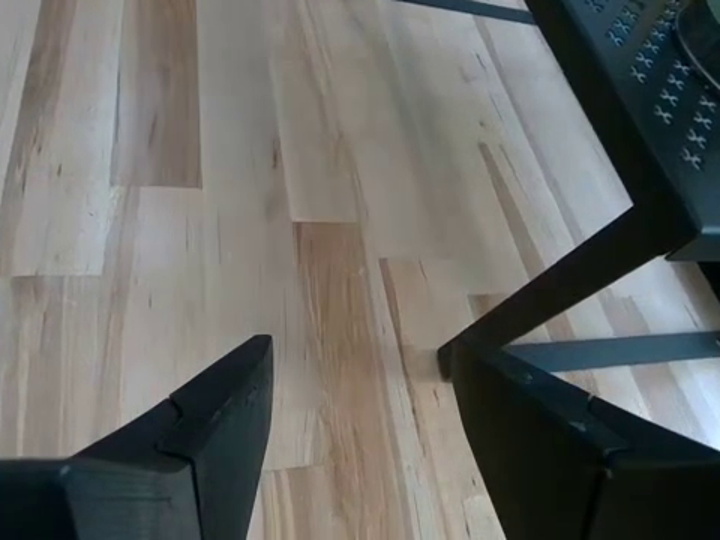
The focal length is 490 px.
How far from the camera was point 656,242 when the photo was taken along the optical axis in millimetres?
128

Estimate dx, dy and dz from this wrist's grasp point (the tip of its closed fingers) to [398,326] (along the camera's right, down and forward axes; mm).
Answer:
(16, 9, 131)

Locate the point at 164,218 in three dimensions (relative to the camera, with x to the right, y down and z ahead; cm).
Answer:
(-9.5, -2.5, 22.7)

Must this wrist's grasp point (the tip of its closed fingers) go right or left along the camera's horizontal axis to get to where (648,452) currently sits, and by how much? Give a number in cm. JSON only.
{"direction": "right", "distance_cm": 3.2}

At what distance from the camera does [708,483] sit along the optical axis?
47 mm

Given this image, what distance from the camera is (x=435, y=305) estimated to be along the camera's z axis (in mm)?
254

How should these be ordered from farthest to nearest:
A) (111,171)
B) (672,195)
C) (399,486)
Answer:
(111,171) → (399,486) → (672,195)

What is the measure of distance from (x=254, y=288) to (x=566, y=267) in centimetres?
13.4

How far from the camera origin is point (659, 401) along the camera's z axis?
10.67 inches

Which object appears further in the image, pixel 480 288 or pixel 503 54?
pixel 503 54

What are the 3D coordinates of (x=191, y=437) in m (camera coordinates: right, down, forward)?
(-0.022, 0.021, 0.060)

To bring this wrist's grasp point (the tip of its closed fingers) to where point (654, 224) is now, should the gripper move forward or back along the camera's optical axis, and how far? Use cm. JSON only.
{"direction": "forward", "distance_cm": 1.9}

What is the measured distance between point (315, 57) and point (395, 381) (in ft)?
0.729

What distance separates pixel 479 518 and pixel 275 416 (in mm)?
97

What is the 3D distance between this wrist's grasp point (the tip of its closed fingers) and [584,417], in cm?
5.0

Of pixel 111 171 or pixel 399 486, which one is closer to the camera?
pixel 399 486

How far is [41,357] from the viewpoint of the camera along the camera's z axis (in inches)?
7.08

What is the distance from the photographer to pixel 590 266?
5.87 inches

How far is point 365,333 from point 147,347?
9.9 cm

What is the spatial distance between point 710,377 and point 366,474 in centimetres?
22.0

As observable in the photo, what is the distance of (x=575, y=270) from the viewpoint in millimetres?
155

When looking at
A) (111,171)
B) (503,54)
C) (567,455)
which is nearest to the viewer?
(567,455)

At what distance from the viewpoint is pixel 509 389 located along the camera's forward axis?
8.1 centimetres

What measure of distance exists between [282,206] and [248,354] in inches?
6.78

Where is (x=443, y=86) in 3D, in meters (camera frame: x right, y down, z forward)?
(0.059, -0.132, 0.351)

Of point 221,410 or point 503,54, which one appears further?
point 503,54

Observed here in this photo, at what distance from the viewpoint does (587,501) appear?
6.3cm
